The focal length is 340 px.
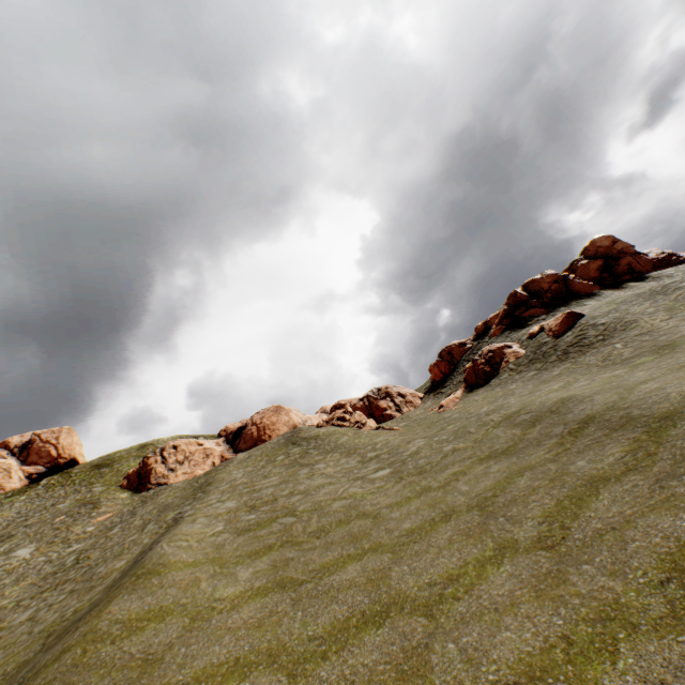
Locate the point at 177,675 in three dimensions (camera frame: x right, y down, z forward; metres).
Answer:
(-3.82, 7.70, 7.91)

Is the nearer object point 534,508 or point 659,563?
point 659,563

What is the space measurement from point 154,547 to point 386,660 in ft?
52.9

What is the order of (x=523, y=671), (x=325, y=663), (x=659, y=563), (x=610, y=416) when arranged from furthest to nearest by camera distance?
(x=610, y=416)
(x=325, y=663)
(x=659, y=563)
(x=523, y=671)

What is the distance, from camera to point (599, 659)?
15.9ft

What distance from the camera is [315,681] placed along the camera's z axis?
660 centimetres

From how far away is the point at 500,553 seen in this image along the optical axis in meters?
8.23

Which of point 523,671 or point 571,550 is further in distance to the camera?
point 571,550

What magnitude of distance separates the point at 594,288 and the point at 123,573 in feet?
149

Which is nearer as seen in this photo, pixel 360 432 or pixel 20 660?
pixel 20 660

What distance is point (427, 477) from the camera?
15938 millimetres

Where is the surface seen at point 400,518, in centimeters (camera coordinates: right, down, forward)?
(215, 648, 1261)

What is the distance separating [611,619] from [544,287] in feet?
128

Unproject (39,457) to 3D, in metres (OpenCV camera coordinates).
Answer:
(-55.45, 21.03, 62.59)

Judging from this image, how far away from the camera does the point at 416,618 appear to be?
730cm

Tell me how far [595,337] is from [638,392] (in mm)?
14245

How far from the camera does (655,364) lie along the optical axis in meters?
15.1

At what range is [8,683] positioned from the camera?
36.0 feet

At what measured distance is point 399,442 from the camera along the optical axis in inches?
982

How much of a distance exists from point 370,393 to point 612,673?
139 feet

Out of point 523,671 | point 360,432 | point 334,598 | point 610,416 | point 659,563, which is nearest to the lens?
point 523,671

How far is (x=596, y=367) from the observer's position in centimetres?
1962

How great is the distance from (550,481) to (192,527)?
17218 mm
